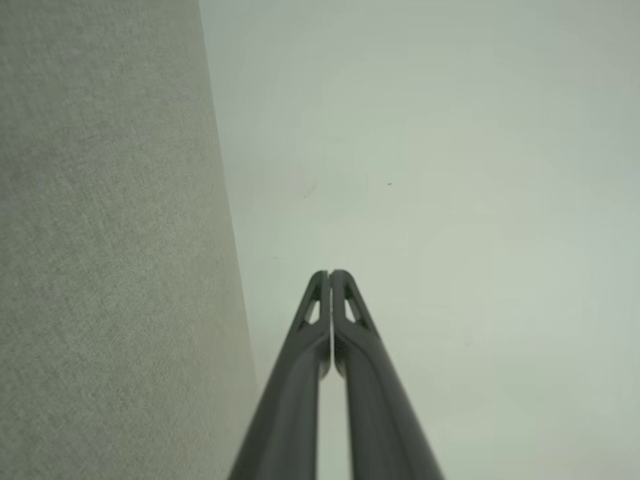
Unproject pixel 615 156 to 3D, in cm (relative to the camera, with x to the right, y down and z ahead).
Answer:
(57.9, -16.5, 62.5)

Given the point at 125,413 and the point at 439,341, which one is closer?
the point at 125,413

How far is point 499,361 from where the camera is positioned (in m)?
0.89

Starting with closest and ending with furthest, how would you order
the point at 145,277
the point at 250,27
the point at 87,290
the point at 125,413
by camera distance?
the point at 87,290 → the point at 125,413 → the point at 145,277 → the point at 250,27

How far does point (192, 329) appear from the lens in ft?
0.97

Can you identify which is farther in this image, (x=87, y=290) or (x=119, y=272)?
(x=119, y=272)

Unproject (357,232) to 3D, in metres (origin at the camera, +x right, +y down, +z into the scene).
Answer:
(0.082, -0.016, 0.718)

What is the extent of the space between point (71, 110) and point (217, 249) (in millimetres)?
247

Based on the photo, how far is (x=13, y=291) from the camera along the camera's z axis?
122mm

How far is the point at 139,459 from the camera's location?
0.631ft

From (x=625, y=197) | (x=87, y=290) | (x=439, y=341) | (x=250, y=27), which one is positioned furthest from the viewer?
(x=439, y=341)

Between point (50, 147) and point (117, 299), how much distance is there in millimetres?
84

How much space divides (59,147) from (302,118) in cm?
50.7

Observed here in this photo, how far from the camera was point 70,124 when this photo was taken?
0.15m

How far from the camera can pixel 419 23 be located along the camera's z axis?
54.8cm

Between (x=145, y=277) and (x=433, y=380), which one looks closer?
(x=145, y=277)

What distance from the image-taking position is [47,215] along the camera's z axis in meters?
0.14

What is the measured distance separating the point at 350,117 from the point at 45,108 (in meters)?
0.53

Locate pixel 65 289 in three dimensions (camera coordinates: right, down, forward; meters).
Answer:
(-0.115, 0.023, 0.145)

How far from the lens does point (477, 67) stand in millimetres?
573

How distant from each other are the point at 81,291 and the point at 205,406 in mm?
215

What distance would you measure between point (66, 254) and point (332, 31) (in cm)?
55.4

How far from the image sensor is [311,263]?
2.456 feet
